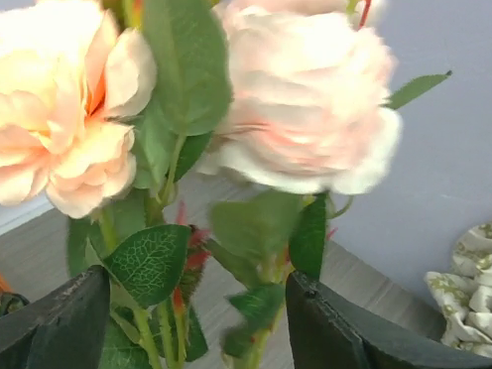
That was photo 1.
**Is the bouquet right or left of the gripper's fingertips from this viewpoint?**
left

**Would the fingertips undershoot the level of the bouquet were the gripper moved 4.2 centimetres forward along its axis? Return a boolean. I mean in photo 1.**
false

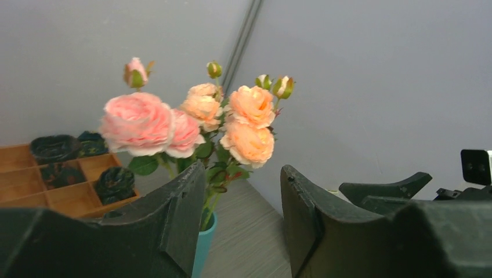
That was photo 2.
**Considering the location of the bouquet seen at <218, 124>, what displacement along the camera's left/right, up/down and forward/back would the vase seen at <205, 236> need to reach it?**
2.0 centimetres to the right, 18.3 centimetres up, 0.0 centimetres forward

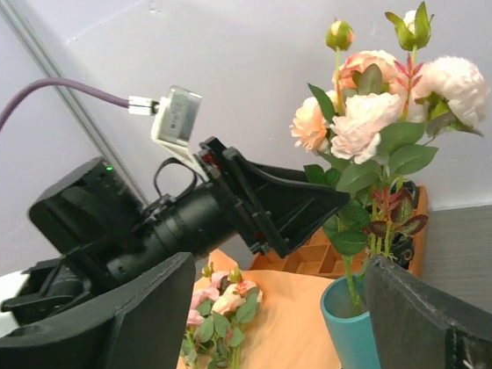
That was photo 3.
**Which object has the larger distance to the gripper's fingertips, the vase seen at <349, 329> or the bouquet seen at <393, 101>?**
the vase

